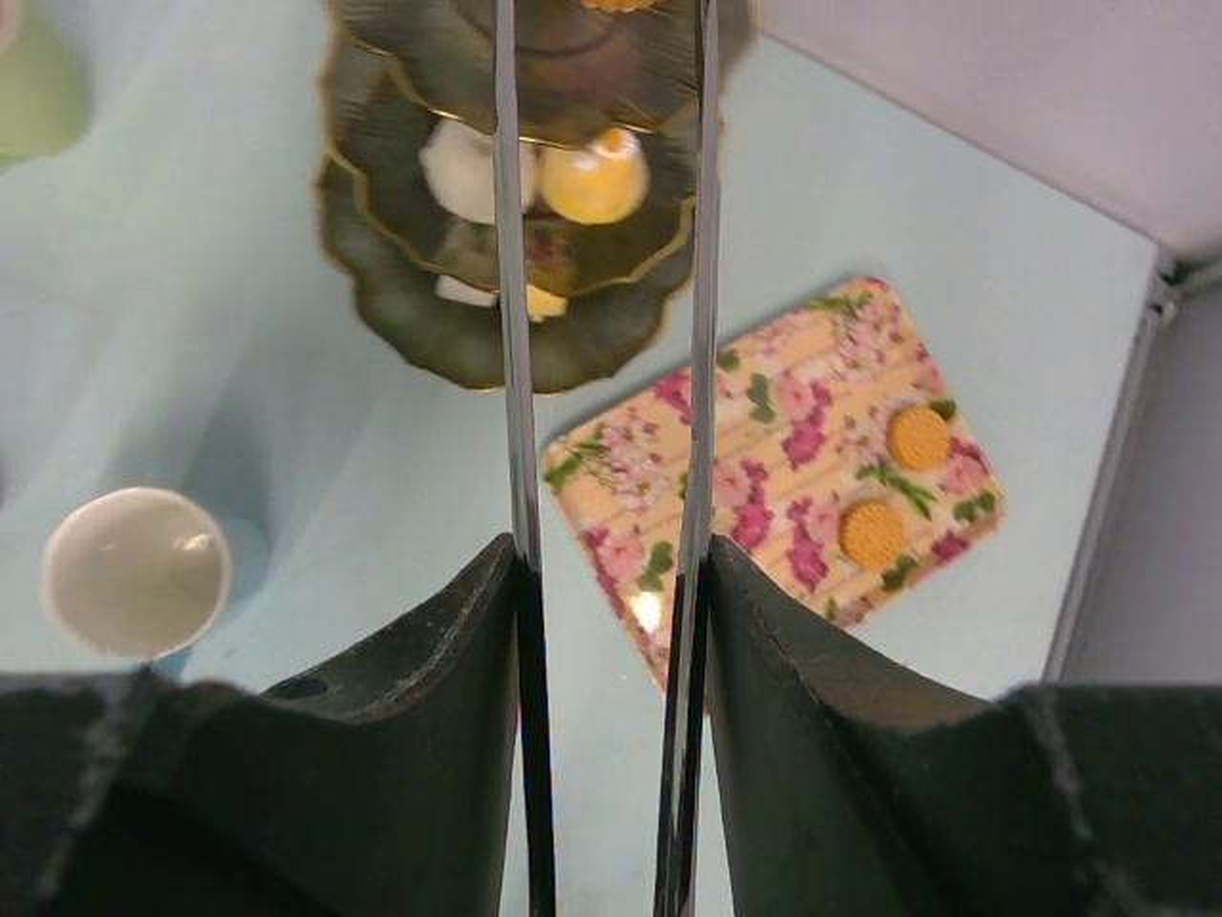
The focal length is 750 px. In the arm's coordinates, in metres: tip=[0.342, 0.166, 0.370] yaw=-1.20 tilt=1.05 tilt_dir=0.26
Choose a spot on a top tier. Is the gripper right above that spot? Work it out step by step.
Top tier: pixel (596, 71)
Spot straight below the gripper: (520, 567)
Error right in the image ≈ 0.013 m
Error up in the image ≈ 0.182 m
Image right, in the arm's axes = (cos(yaw), sin(yaw)) = (cos(-1.20), sin(-1.20)) = (0.362, -0.932)
Image up, in the arm's axes = (-sin(yaw), cos(yaw)) = (0.932, 0.362)
Move = error right × image right + error up × image up = 0.013 × (0.362, -0.932) + 0.182 × (0.932, 0.362) = (0.174, 0.054) m
New position = tip + move = (0.342, 0.166) + (0.174, 0.054) = (0.516, 0.220) m
Distance to move = √(0.174² + 0.054²) = 0.182 m
Lined up (within 0.02 m)? 0.182 ≥ 0.02, so no
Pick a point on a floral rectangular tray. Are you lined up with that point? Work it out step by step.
Floral rectangular tray: pixel (816, 386)
Spot straight below the gripper: (520, 567)
Error right in the image ≈ 0.211 m
Error up in the image ≈ 0.129 m
Image right, in the arm's axes = (cos(yaw), sin(yaw)) = (cos(-1.20), sin(-1.20)) = (0.362, -0.932)
Image up, in the arm's axes = (-sin(yaw), cos(yaw)) = (0.932, 0.362)
Move = error right × image right + error up × image up = 0.211 × (0.362, -0.932) + 0.129 × (0.932, 0.362) = (0.197, -0.150) m
New position = tip + move = (0.342, 0.166) + (0.197, -0.150) = (0.539, 0.016) m
Distance to move = √(0.197² + (-0.150)²) = 0.248 m
Lined up (within 0.02 m)? 0.248 ≥ 0.02, so no
